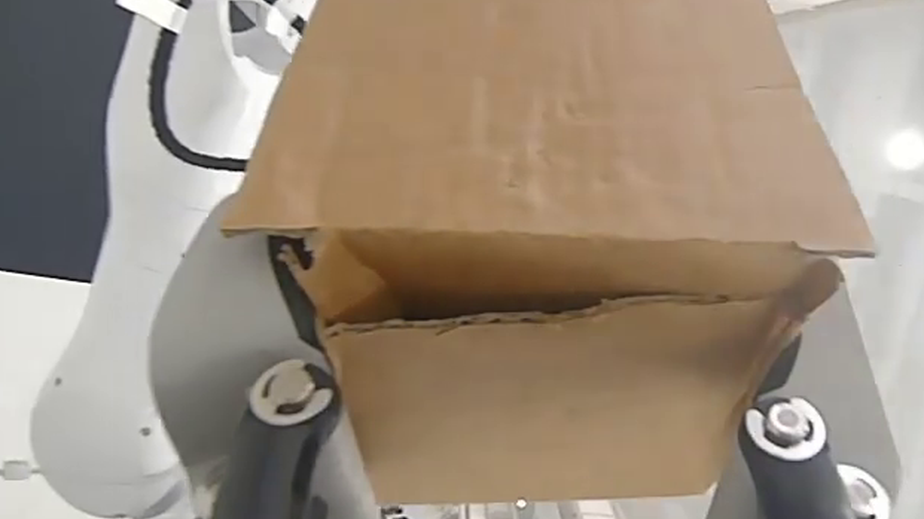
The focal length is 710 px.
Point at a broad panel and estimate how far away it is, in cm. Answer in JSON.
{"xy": [536, 110], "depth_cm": 10.8}
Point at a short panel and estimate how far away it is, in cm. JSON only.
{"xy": [543, 408], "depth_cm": 11.6}
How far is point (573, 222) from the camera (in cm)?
9.4
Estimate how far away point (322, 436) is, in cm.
8.5
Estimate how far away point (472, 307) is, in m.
0.109
